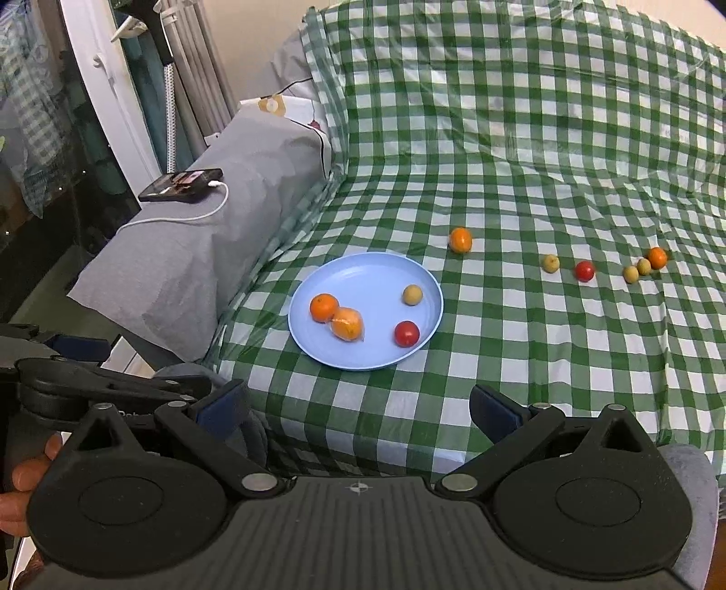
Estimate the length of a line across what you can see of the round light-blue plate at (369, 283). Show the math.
Actual span ≈ 19.8 cm
Edge pixels: (289, 311), (442, 311)
Span in pixels = 442 - 289 = 153 px
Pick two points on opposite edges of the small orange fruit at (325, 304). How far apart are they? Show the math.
Actual span ≈ 3.9 cm
Edge pixels: (312, 318), (333, 296)
Span in pixels = √((333 - 312)² + (318 - 296)²) = 30 px
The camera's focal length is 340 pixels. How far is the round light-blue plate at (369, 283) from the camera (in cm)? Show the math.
Distance from the camera = focal length · actual span / span in pixels = 340 · 19.8 / 153 = 44.0 cm
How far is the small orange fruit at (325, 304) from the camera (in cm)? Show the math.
Distance from the camera = focal length · actual span / span in pixels = 340 · 3.9 / 30 = 44.2 cm
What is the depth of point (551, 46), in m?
0.470
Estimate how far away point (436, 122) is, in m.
0.656
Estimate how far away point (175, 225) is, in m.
0.409
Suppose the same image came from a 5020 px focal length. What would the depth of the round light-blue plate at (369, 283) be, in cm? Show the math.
Distance from the camera = focal length · actual span / span in pixels = 5020 · 19.8 / 153 = 649.6 cm
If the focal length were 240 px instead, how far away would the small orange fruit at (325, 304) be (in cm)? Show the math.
Distance from the camera = focal length · actual span / span in pixels = 240 · 3.9 / 30 = 31.2 cm
